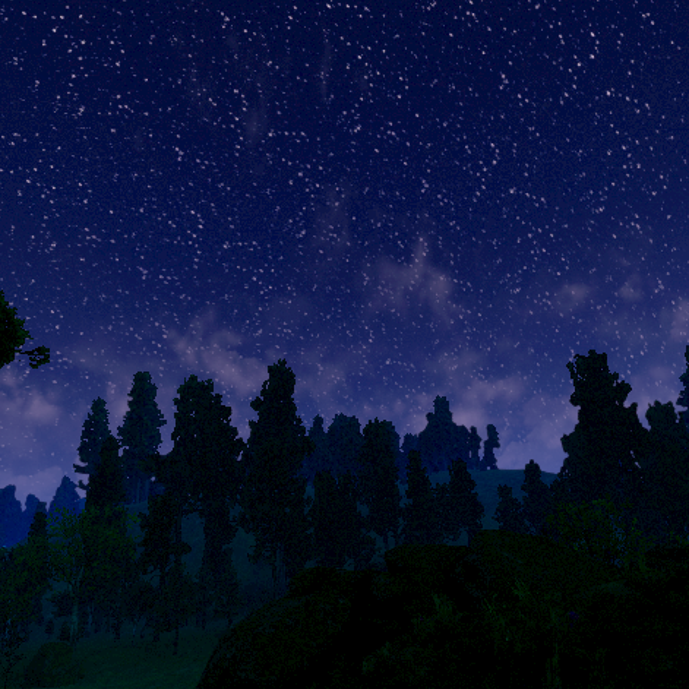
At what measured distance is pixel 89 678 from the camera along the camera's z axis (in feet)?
208

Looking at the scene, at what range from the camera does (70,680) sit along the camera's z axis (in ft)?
203

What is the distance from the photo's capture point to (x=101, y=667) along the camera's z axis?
2631 inches

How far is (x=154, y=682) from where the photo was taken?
197 feet

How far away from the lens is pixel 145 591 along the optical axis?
77.1m

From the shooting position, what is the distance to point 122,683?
2384 inches

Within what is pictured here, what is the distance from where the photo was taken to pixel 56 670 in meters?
62.3

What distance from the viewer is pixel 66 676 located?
2455 inches

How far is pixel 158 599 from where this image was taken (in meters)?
76.1
